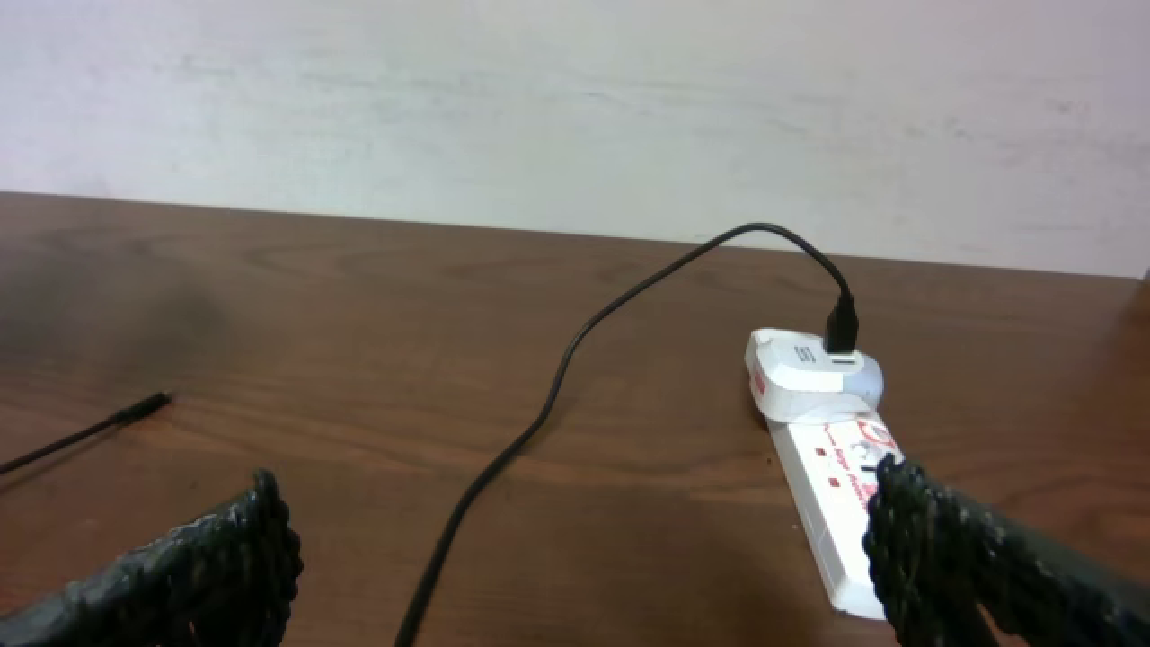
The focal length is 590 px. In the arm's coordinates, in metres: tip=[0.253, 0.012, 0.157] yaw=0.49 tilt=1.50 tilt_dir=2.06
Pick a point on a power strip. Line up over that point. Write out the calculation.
Power strip: pixel (832, 441)
Where the gripper would land: below the image
Error right in the image ≈ 0.149 m
Error up in the image ≈ 0.184 m
Image right, in the arm's axes = (cos(yaw), sin(yaw)) = (cos(0.49), sin(0.49)) = (0.882, 0.471)
Image up, in the arm's axes = (-sin(yaw), cos(yaw)) = (-0.471, 0.882)
Move = error right * image right + error up * image up = 0.149 * (0.882, 0.471) + 0.184 * (-0.471, 0.882) = (0.045, 0.232) m
Goal = tip + move = (0.253, 0.012) + (0.045, 0.232) = (0.298, 0.244) m
Distance to move = sqrt(0.045^2 + 0.232^2) = 0.236 m
Lined up before moving (within 0.02 m)? 0.236 >= 0.02, so no
